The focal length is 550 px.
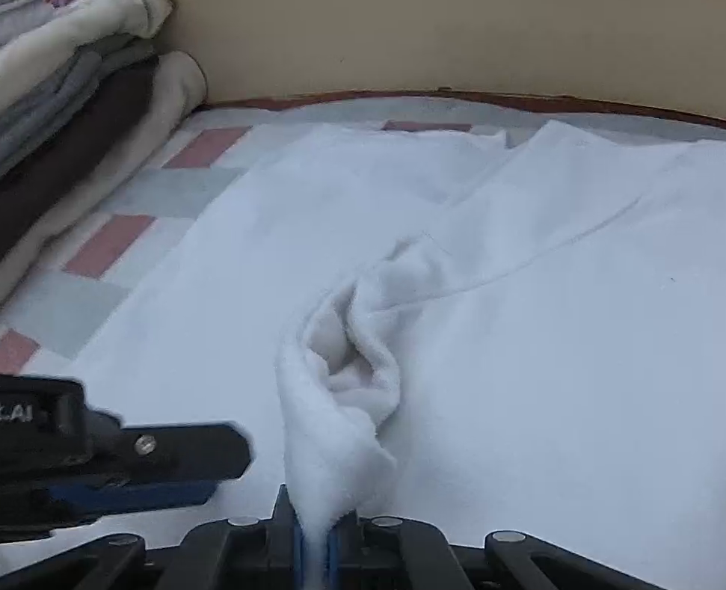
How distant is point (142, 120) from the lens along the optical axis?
482 mm

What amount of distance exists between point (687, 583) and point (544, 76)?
33.0 centimetres

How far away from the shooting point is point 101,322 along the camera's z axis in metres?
0.333

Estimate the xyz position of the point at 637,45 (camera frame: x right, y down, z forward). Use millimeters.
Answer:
(179, -166, 300)

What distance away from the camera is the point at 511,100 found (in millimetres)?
373

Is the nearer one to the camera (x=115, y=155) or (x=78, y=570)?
(x=78, y=570)

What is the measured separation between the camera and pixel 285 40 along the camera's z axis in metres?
0.450

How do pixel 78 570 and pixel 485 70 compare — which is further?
pixel 485 70

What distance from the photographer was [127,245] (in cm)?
39.4

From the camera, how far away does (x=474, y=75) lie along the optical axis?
386 mm

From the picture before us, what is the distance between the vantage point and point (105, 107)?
443mm

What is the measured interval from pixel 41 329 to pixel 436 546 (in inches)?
14.41

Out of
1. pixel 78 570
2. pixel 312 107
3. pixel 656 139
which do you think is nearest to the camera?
pixel 78 570

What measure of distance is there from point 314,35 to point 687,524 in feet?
1.417

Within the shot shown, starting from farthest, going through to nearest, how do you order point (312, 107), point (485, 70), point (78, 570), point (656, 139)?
point (312, 107), point (485, 70), point (656, 139), point (78, 570)

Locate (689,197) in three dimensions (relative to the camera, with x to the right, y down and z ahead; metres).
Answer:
(0.173, -0.056, 0.253)

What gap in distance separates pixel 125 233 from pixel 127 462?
32.2 cm

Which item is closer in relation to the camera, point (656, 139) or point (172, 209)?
point (656, 139)

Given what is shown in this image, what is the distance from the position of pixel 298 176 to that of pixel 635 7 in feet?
0.807

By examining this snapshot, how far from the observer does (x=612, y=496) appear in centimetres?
15.9

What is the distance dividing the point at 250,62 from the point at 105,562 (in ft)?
1.633

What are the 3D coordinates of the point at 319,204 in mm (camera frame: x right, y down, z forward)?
(-25, -53, 322)

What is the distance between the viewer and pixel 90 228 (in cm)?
44.0
